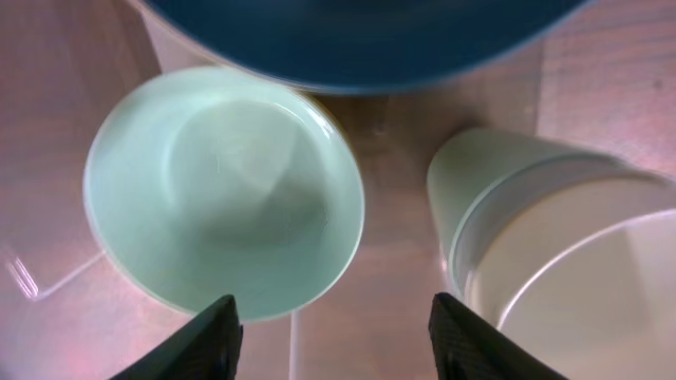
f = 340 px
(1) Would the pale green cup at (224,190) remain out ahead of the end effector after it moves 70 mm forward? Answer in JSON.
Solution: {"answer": true}
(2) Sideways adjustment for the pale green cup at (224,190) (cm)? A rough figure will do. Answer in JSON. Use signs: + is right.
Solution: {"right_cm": -7}
